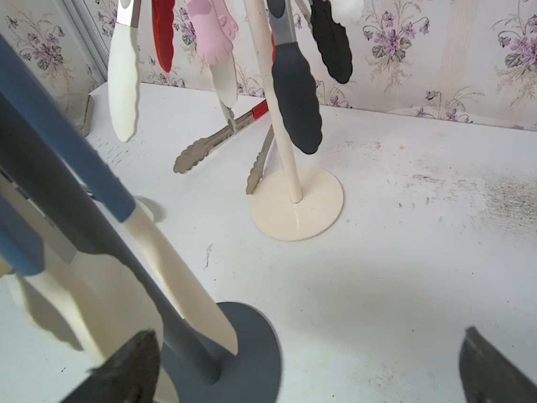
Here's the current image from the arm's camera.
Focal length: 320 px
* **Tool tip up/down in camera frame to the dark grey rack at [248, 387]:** down
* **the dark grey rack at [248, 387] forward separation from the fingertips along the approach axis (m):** 0.124
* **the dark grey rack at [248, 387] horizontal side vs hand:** left
